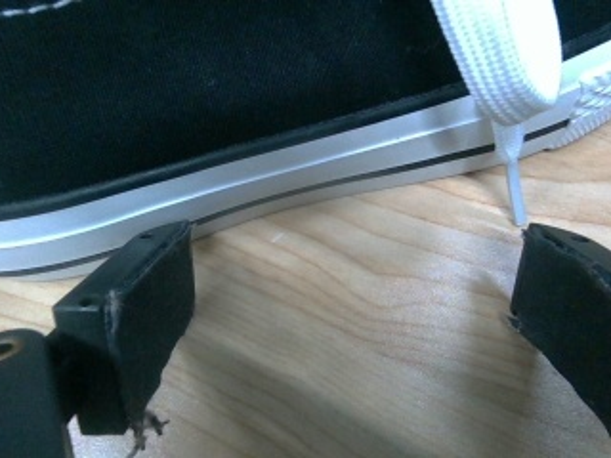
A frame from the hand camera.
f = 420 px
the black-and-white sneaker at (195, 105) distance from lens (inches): 3.1
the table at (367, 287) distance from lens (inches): 4.1
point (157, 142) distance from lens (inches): 3.2
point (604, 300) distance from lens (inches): 2.5
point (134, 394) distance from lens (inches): 2.6
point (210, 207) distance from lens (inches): 3.8
